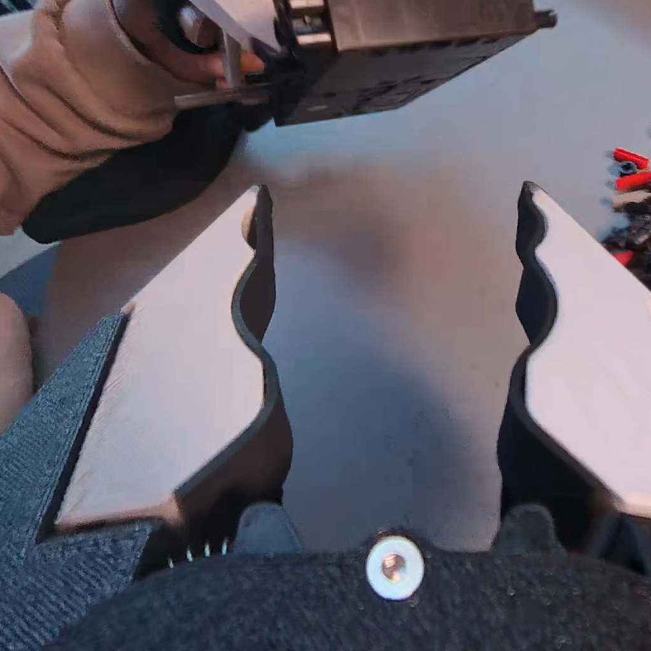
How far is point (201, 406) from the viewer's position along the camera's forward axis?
0.079 meters

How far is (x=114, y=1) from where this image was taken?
26.4 cm

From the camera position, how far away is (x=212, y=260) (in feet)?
0.347

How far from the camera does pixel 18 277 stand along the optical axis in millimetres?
400

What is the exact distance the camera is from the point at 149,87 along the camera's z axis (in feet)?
0.978

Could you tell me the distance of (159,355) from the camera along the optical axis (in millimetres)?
87

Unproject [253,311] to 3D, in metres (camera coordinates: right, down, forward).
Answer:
(-0.013, -0.004, 0.102)

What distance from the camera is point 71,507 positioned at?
0.231 ft

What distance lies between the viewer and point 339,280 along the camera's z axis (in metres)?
0.249

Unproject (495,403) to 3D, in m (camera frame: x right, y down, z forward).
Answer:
(0.063, 0.027, 0.185)

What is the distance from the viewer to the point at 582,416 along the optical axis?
70 mm

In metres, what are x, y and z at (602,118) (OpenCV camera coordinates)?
(0.135, -0.101, 0.216)
